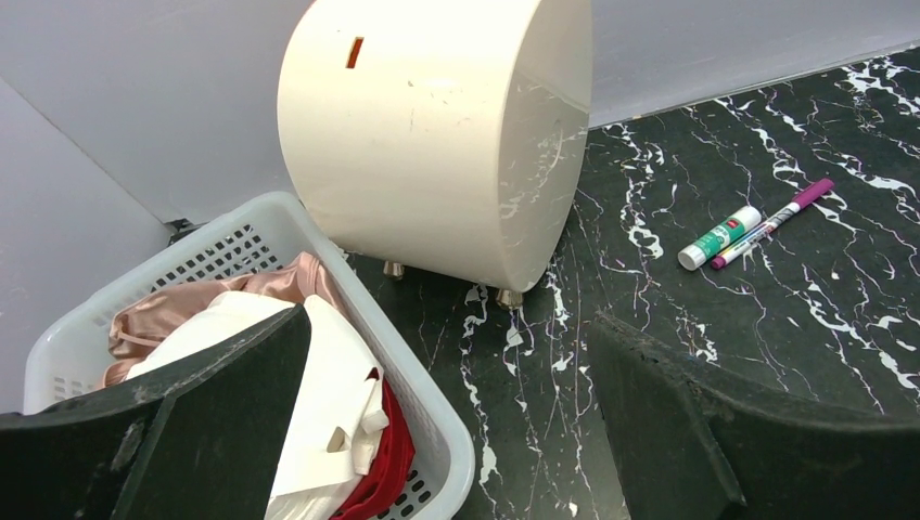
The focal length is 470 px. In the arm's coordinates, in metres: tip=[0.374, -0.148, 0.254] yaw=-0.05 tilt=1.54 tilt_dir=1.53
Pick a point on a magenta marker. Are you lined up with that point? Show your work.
Magenta marker: at (822, 186)
Spot straight below the gripper: (524, 496)
Offset right in the image ~ 0.294 m
Offset up in the image ~ 0.242 m
Image right, in the arm's axes = (cos(yaw), sin(yaw)) = (cos(-0.05), sin(-0.05)) = (0.999, -0.050)
Image up, in the arm's axes = (-sin(yaw), cos(yaw)) = (0.050, 0.999)
Move = offset right * image right + offset up * image up = 0.294 * (0.999, -0.050) + 0.242 * (0.050, 0.999) = (0.306, 0.227) m
Target = tip + move = (0.374, -0.148) + (0.306, 0.227) = (0.680, 0.079) m
Length of the move = sqrt(0.306**2 + 0.227**2) = 0.381 m
Lined up (within 0.02 m)? 0.381 >= 0.02, so no
